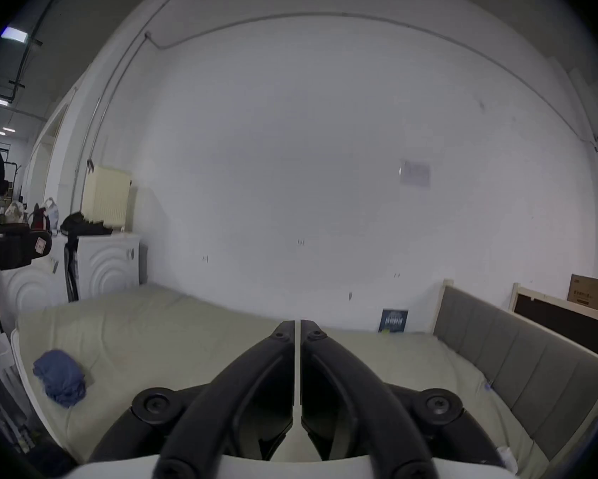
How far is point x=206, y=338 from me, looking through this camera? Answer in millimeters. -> The depth is 766 mm.
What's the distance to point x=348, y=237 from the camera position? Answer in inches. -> 45.5 in or so.
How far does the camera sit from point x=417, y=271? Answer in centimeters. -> About 109.0 cm from the camera.
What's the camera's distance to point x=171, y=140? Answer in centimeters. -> The camera is 134.0 cm from point x=171, y=140.
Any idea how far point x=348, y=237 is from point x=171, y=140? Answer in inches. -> ~63.2 in
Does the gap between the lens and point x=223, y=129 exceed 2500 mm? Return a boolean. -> False
